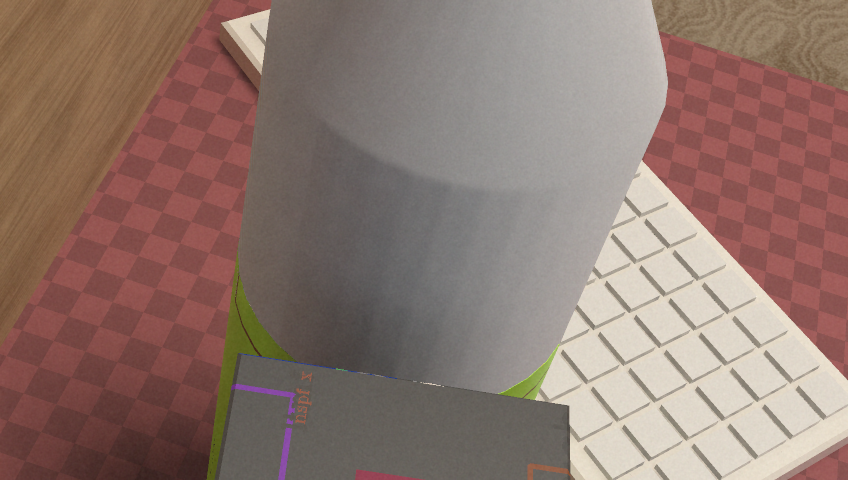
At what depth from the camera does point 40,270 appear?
20.17 inches

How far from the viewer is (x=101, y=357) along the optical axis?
0.500 meters

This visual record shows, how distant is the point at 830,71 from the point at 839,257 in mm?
399

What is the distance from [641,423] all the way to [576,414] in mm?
25

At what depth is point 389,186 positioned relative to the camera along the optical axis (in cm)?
27.1

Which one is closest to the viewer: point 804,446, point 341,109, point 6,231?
point 341,109

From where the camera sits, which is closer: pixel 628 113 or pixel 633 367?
pixel 628 113

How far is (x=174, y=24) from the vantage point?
58.7 cm

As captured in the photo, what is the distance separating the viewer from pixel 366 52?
10.37 inches

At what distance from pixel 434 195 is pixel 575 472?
246mm

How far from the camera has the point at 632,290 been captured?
0.548m

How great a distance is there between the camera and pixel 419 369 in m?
0.313

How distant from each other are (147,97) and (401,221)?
1.085ft

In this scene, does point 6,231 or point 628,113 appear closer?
point 628,113

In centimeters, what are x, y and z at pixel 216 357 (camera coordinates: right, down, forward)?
(-7.8, 4.4, 51.0)

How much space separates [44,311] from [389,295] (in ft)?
0.831

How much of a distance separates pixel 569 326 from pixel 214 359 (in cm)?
13.7

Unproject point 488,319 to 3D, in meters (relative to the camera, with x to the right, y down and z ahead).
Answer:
(0.014, 0.018, 0.301)

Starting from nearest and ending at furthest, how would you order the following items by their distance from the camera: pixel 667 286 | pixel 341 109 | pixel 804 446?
pixel 341 109 → pixel 804 446 → pixel 667 286

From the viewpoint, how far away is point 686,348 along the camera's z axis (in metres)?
0.534

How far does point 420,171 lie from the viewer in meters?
0.265

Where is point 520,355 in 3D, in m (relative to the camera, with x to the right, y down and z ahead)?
(0.023, 0.027, 0.321)
